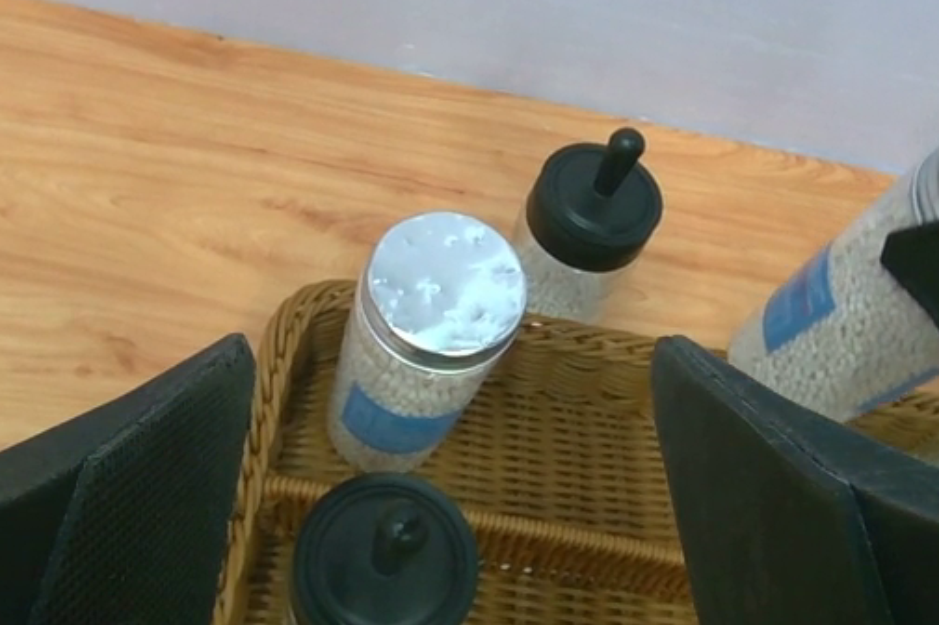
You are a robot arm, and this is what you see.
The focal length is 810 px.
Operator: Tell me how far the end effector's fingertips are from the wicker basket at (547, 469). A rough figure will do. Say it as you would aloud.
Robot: eleven inches
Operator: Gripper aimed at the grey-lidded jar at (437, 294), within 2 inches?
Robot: no
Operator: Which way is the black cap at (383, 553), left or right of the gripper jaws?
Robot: left
